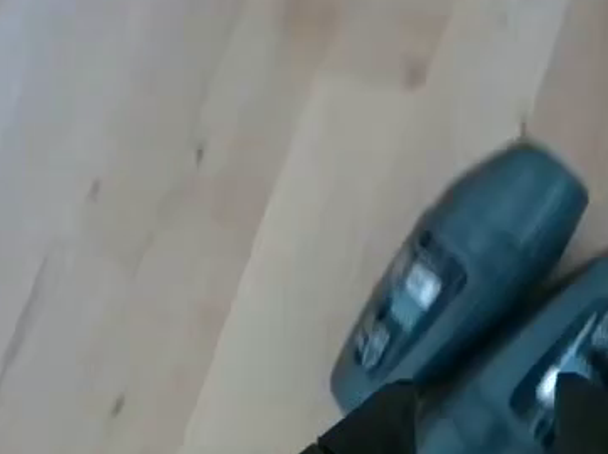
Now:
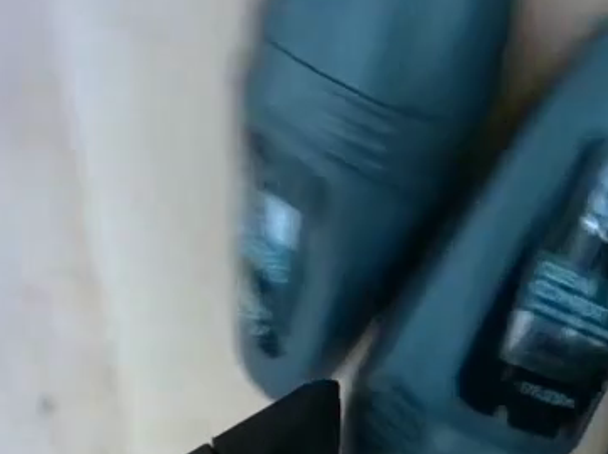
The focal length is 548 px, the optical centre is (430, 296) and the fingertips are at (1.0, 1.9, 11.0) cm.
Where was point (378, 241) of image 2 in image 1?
[477, 319]
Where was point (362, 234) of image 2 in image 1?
[471, 311]
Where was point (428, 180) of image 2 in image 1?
[508, 298]
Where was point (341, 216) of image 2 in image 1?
[464, 297]
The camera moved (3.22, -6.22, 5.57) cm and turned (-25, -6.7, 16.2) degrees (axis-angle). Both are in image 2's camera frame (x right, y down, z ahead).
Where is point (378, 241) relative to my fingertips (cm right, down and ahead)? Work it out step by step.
In image 1: (477, 319)
Lens distortion: small
Without the rotation = (477, 319) rotated by (25, 6.7, -16.2) degrees = (518, 43)
Shift in y = 43 - 241 = -198 px
Pixels from centre = 43 - 296 = -253 px
Depth = (focal length * move down - pixels from centre * move ahead) / shift = (548 * (-6.22) - (-253) * 5.57) / (-198) = (-3408.56 - (-1409.21)) / (-198) = -1999.35 / (-198) = 10.1 cm
Right of the camera = (x - centre x) * depth / focal length = (378 - 430) * 10.1 / 548 = -1.0 cm
Down from the camera = (y - centre y) * depth / focal length = (241 - 296) * 10.1 / 548 = -1.0 cm
Offset = (right, down, depth) - fingertips = (-1.0, -1.0, 10.1) - (1.0, 1.9, 11.0) = (-2.0, -2.9, -0.9) cm
Between the fingers? no
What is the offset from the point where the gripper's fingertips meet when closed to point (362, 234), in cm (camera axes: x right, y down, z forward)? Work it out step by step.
In image 1: (471, 311)
Lens distortion: small
Without the rotation = (471, 311) rotated by (25, 6.7, -16.2) degrees = (510, 36)
Shift in y = 36 - 234 = -198 px
Pixels from centre = 36 - 296 = -260 px
Depth = (focal length * move down - pixels from centre * move ahead) / shift = (548 * (-6.22) - (-260) * 5.57) / (-198) = (-3408.56 - (-1448.2)) / (-198) = -1960.36 / (-198) = 9.9 cm
Right of the camera = (x - centre x) * depth / focal length = (362 - 430) * 9.9 / 548 = -1.2 cm
Down from the camera = (y - centre y) * depth / focal length = (234 - 296) * 9.9 / 548 = -1.1 cm
Offset = (right, down, depth) - fingertips = (-1.2, -1.1, 9.9) - (1.0, 1.9, 11.0) = (-2.2, -3.0, -1.1) cm
Between the fingers? no
